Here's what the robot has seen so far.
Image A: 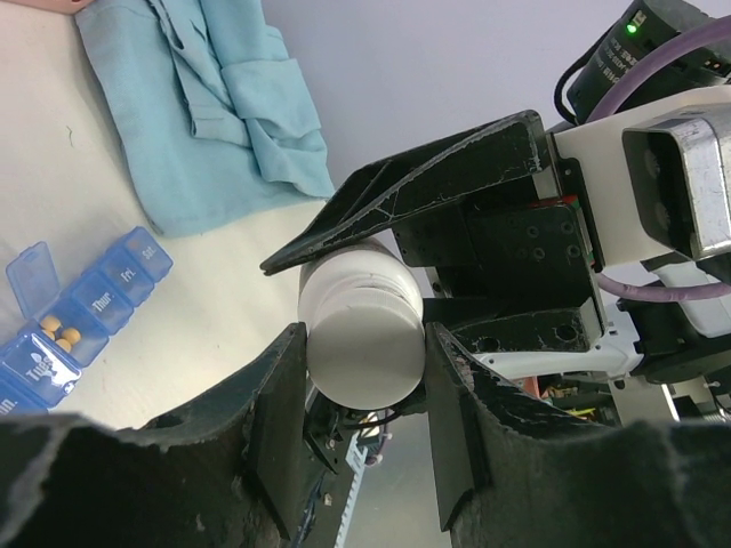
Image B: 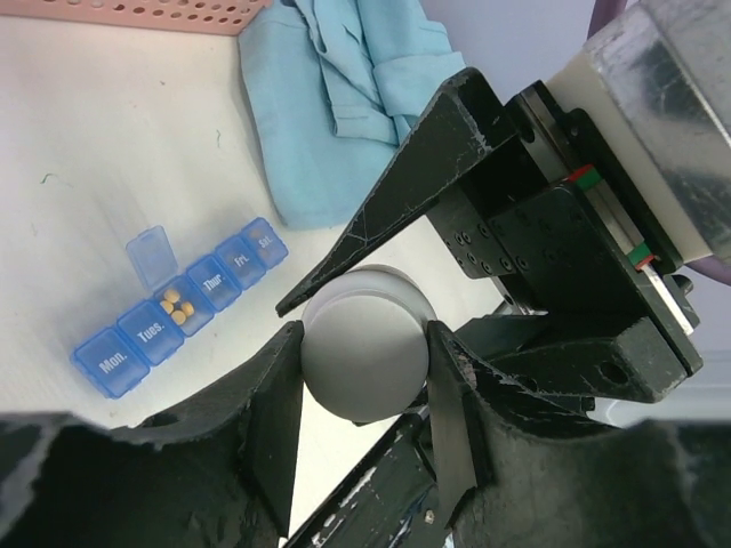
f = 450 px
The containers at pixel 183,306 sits 11.9 inches from the camera.
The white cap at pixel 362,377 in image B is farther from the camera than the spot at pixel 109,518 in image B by 3.4 inches.
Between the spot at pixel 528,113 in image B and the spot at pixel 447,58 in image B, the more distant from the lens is the spot at pixel 447,58 in image B.
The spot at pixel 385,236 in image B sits 5.9 inches from the camera.
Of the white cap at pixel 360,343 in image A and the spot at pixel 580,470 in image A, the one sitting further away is the white cap at pixel 360,343 in image A.
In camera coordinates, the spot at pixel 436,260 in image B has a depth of 21.2 inches.
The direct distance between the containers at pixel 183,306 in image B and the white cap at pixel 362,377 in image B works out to 8.4 inches.
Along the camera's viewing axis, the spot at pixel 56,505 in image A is 1.2 inches out.
